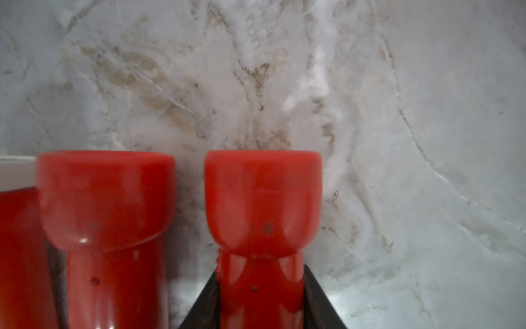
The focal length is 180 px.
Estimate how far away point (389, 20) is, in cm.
9.0
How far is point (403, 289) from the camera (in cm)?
9.7
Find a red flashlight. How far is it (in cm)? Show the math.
Pixel: (256, 294)
Endpoints: (215, 239), (312, 239)
Size in pixels = 312 − 215 = 97 px
Real size ≈ 3.5 cm
Depth = focal length × real size / size in pixels = 180 × 3.5 / 97 = 6.5 cm
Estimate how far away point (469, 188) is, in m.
0.092
